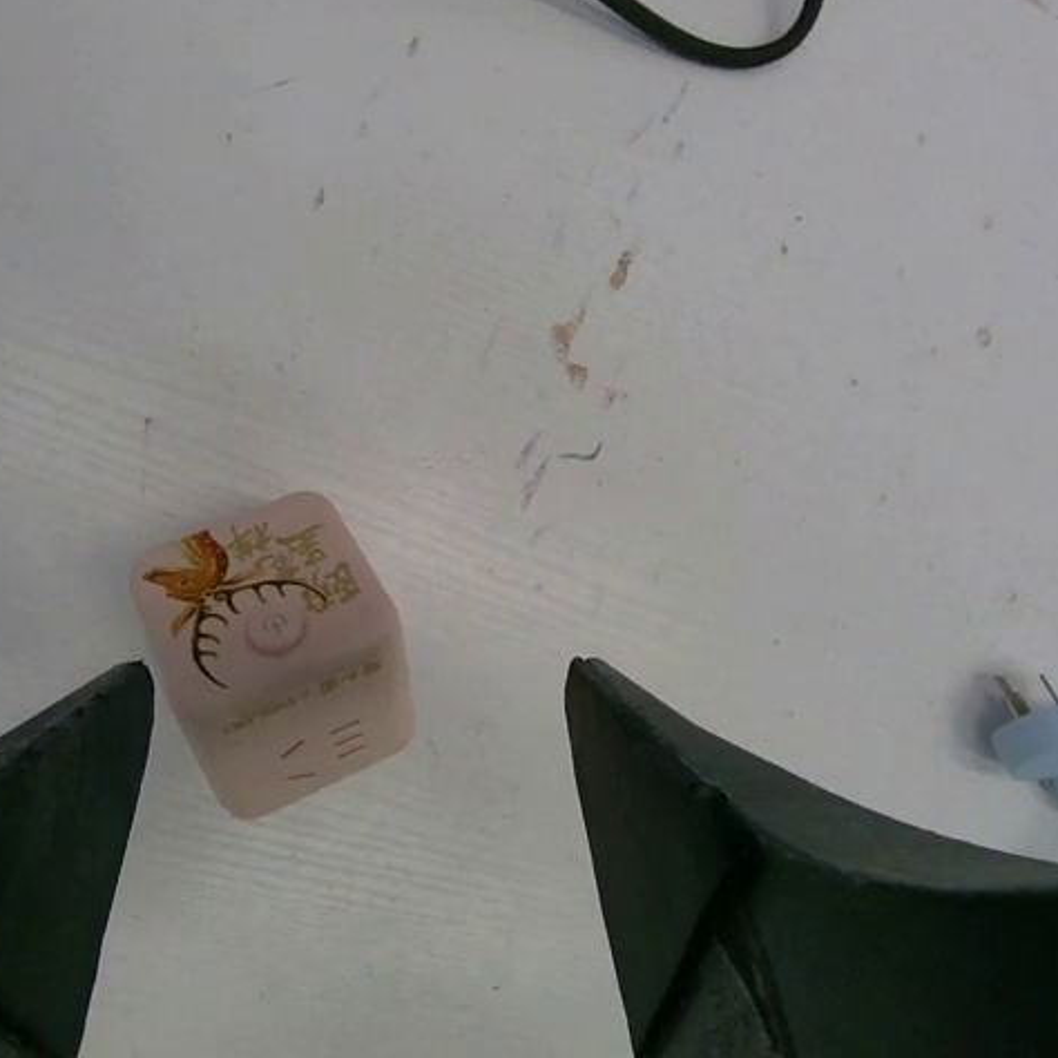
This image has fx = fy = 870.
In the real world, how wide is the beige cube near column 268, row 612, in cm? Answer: 5.5 cm
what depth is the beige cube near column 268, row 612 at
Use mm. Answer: 203 mm
